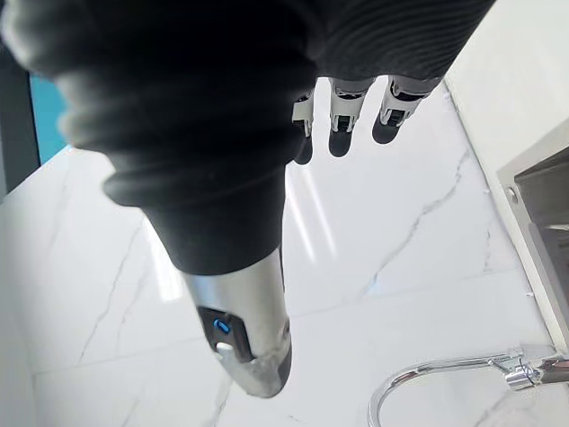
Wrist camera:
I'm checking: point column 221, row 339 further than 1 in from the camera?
Yes.
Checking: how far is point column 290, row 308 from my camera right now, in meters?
0.51 m.
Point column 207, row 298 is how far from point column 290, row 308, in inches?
19 in.
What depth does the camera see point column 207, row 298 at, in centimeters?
7 cm.
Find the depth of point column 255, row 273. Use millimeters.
69 mm.
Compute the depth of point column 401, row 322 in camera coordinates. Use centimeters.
46 cm.
